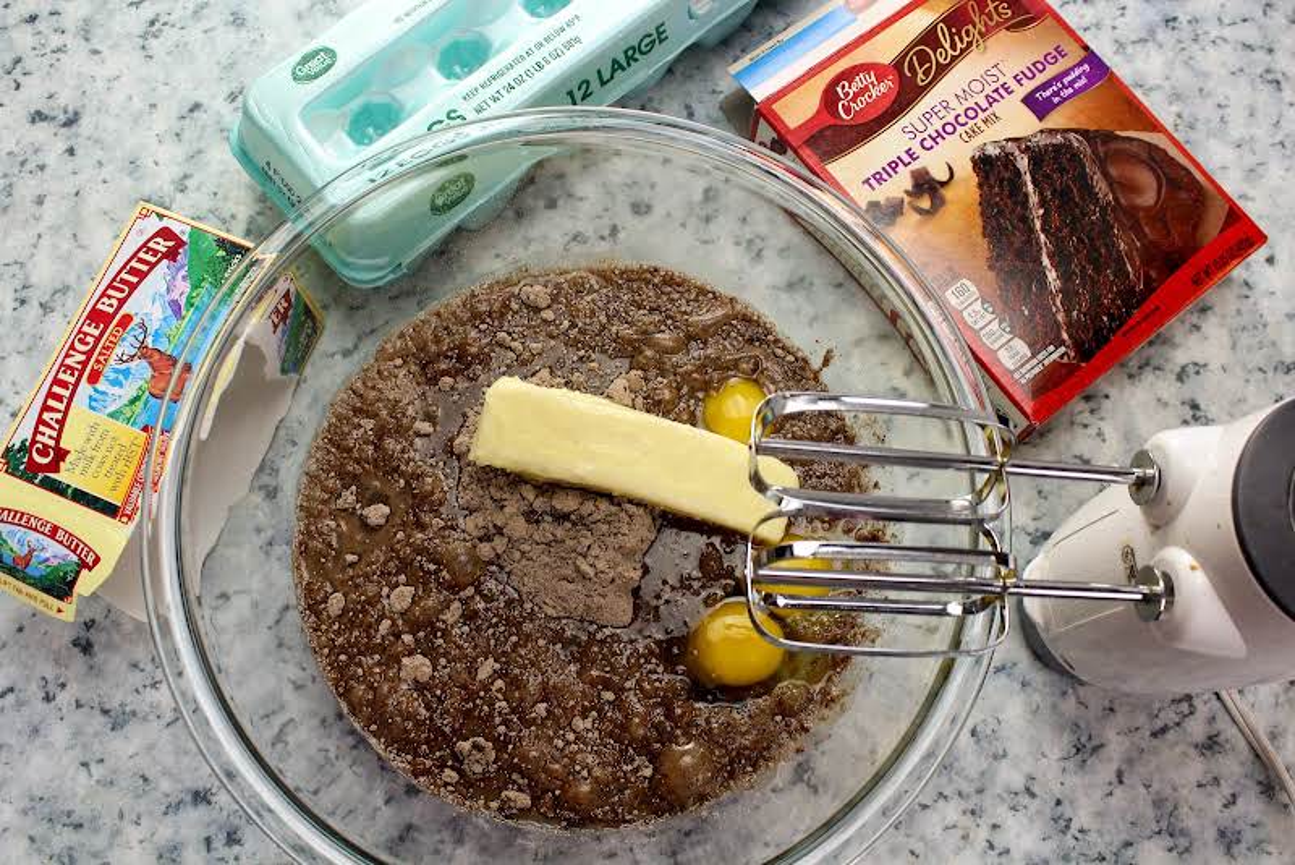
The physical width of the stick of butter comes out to 3.3 centimetres.
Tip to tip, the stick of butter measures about 12.1 centimetres.
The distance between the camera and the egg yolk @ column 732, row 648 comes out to 60.1 centimetres.
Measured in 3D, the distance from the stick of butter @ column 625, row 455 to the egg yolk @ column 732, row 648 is 8.4 centimetres.
